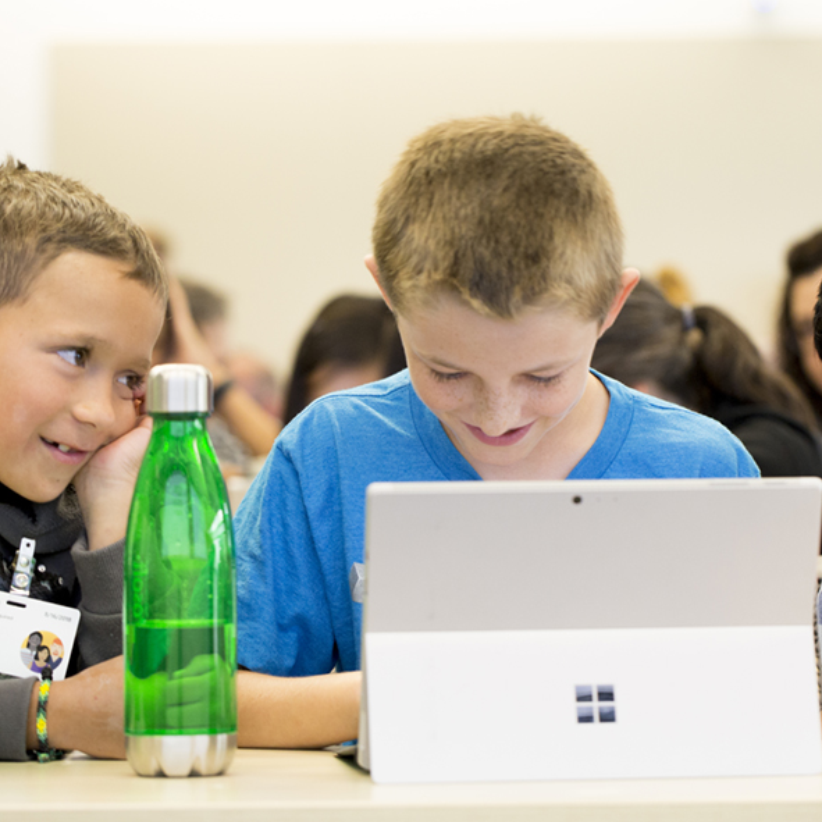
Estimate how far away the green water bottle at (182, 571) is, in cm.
214.7
